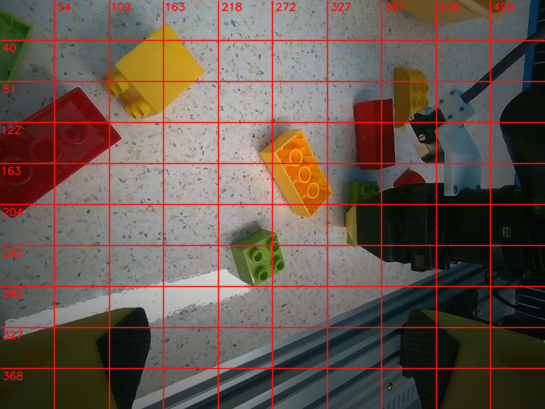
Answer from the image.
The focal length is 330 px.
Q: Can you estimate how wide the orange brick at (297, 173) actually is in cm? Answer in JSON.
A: {"result_cm": 3.6}
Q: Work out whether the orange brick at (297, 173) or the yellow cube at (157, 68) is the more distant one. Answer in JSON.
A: {"result": "orange brick"}
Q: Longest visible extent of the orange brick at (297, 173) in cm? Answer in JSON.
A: {"result_cm": 6.6}
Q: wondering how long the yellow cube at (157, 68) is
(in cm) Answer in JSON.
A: {"result_cm": 4.7}
